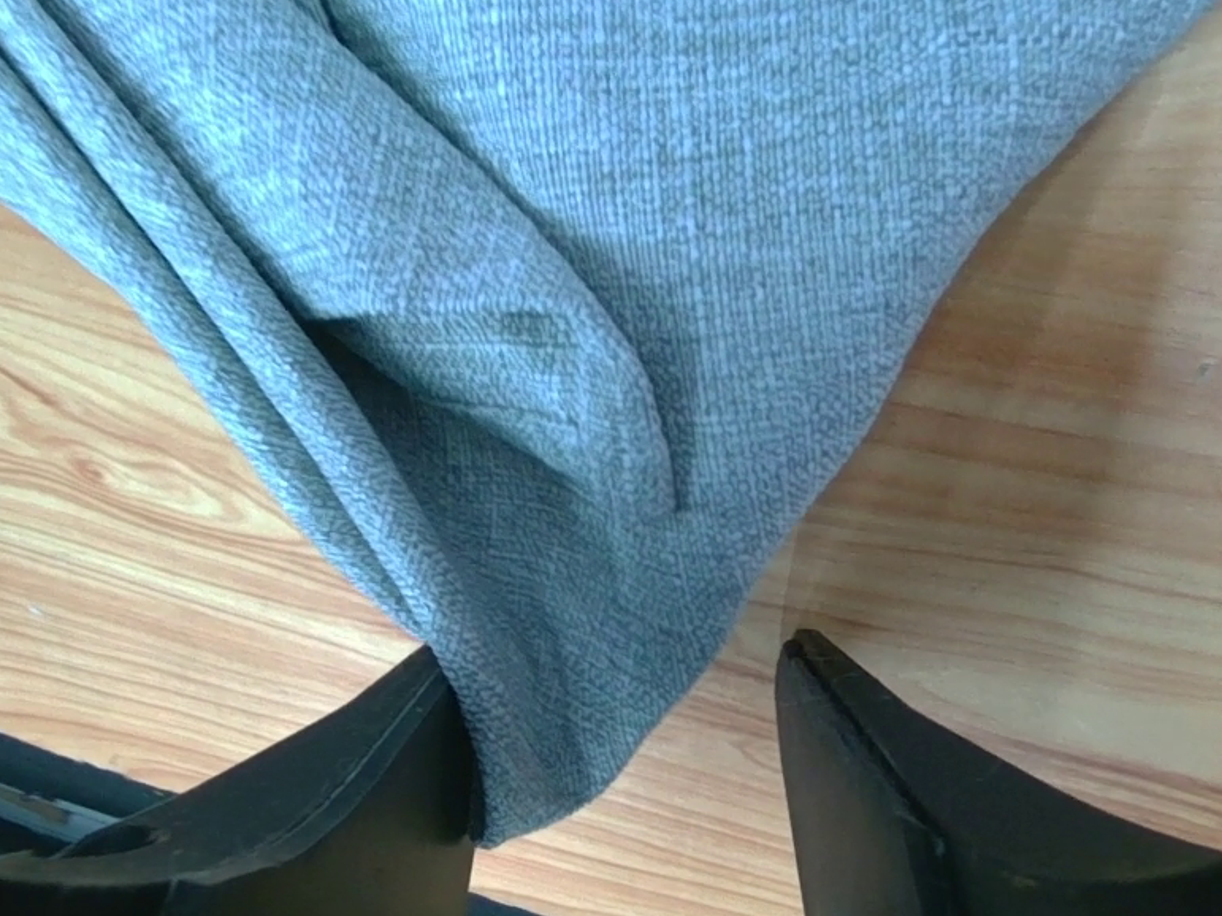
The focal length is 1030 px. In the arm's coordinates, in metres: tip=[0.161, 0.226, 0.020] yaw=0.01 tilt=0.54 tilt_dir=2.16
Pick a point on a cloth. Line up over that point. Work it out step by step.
Cloth: at (530, 224)
Where the gripper would land: (636, 652)
Gap right in the picture: about -0.010 m
Gap up in the picture: about 0.061 m
Picture right, in the arm's axes = (cos(yaw), sin(yaw)) = (cos(0.01), sin(0.01)) = (1.000, 0.010)
Picture up, in the arm's axes = (-sin(yaw), cos(yaw)) = (-0.010, 1.000)
Move = gap right * picture right + gap up * picture up = -0.010 * (1.000, 0.010) + 0.061 * (-0.010, 1.000) = (-0.011, 0.061) m
Goal = tip + move = (0.161, 0.226) + (-0.011, 0.061) = (0.150, 0.287) m
Distance to move = sqrt((-0.011)^2 + 0.061^2) = 0.062 m
Lined up before the move (within 0.02 m)? 0.062 >= 0.02, so no
